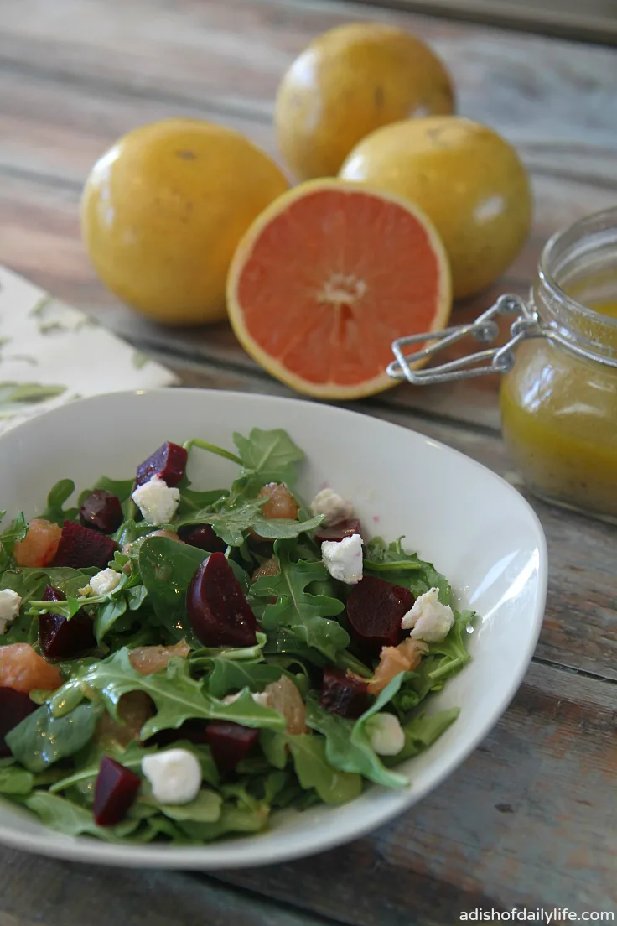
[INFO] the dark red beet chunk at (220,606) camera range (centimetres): 49.1
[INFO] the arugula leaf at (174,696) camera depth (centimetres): 46.3
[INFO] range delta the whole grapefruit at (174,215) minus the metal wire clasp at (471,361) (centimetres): 8.8
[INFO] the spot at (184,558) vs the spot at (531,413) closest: spot at (184,558)
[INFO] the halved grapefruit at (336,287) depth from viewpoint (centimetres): 66.3
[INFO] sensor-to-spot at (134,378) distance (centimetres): 65.8
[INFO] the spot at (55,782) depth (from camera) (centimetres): 46.3
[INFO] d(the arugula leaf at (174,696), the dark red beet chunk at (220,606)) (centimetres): 4.0
